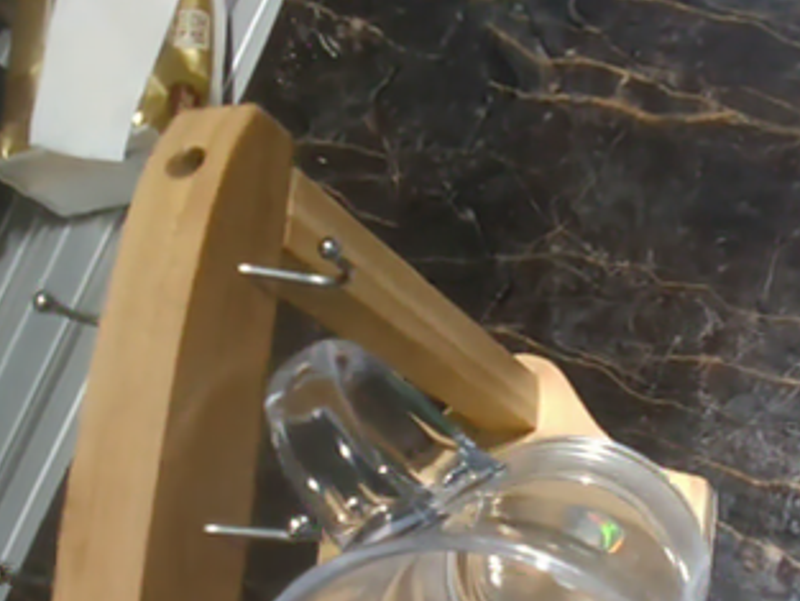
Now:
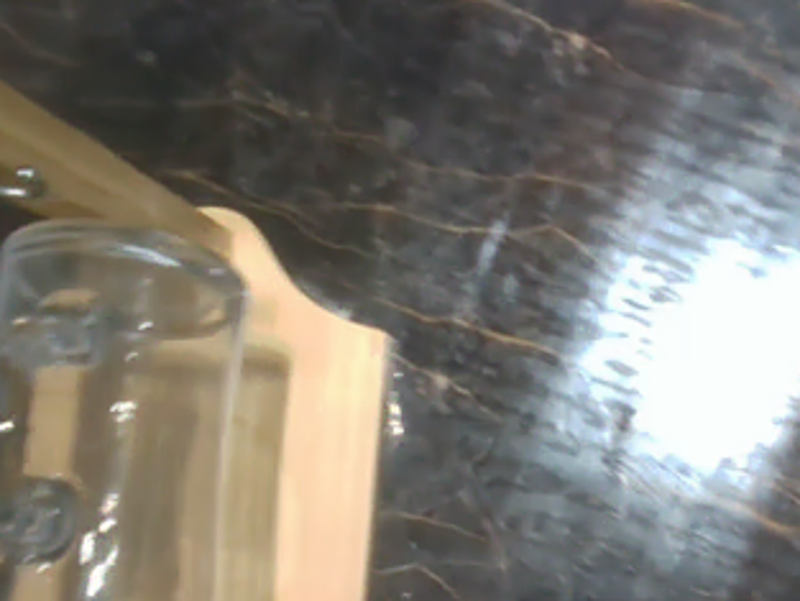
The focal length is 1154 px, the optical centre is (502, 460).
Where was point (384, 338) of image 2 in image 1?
[705, 502]
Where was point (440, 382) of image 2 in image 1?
[773, 554]
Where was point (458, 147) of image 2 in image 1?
[796, 292]
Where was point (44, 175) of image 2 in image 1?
[356, 288]
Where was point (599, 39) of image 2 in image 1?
out of view
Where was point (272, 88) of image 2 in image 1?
[592, 240]
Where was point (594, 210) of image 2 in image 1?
out of view
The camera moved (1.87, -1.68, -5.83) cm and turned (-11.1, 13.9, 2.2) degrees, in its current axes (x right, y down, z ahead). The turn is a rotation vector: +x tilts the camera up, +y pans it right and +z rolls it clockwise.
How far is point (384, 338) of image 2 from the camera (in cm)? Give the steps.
In image 1: (705, 502)
Lens distortion: small
Corrected for the turn = (705, 502) rotated by (11.1, -13.9, -2.2) degrees = (420, 274)
Shift in y = 274 − 338 = -64 px
Pixels from centre = 274 − 460 = -186 px
Depth = (focal length × move down − pixels from centre × move ahead) ÷ shift = (1154 × (-1.68) − (-186) × (-5.83)) ÷ (-64) = (-1938.72 − 1084.38) ÷ (-64) = -3023.1 ÷ (-64) = 47.2 cm
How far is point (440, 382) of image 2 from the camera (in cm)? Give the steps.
In image 1: (773, 554)
Lens distortion: small
Corrected for the turn = (773, 554) rotated by (11.1, -13.9, -2.2) degrees = (487, 324)
Shift in y = 324 − 382 = -58 px
Pixels from centre = 324 − 460 = -136 px
Depth = (focal length × move down − pixels from centre × move ahead) ÷ shift = (1154 × (-1.68) − (-136) × (-5.83)) ÷ (-58) = (-1938.72 − 792.88) ÷ (-58) = -2731.6 ÷ (-58) = 47.1 cm
